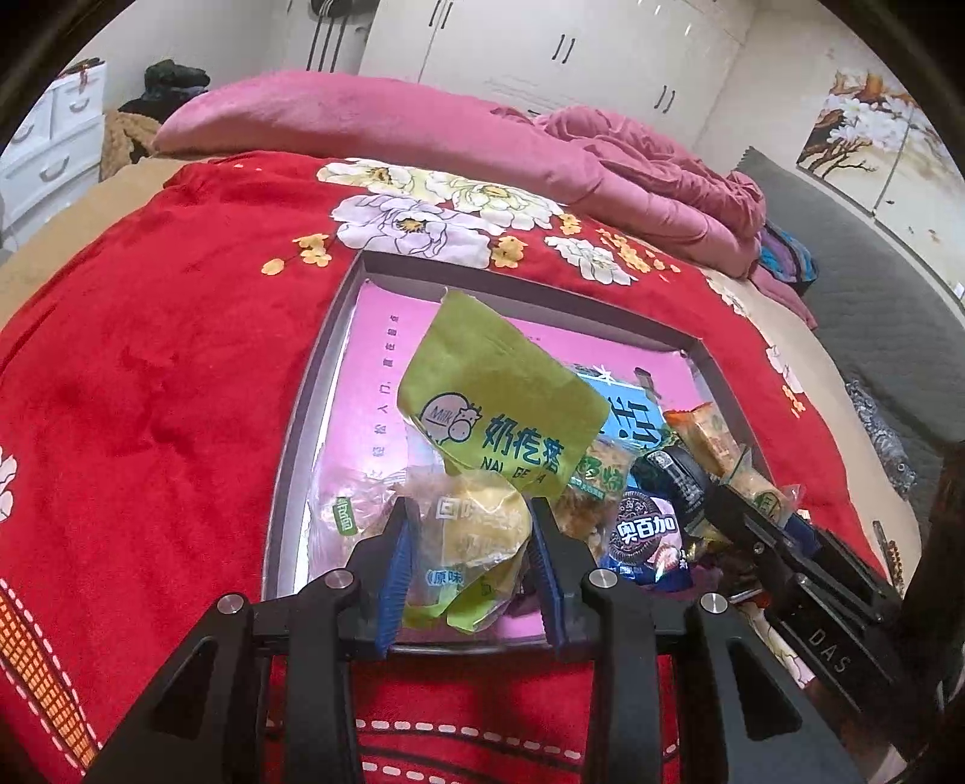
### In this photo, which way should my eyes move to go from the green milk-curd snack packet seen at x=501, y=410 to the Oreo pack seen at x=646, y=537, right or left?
Right

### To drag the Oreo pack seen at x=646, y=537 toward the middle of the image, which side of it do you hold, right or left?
Left

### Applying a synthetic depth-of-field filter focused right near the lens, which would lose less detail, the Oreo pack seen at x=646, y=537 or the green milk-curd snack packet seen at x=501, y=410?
The green milk-curd snack packet

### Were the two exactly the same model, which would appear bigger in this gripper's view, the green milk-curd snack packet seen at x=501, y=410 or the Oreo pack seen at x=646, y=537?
The green milk-curd snack packet

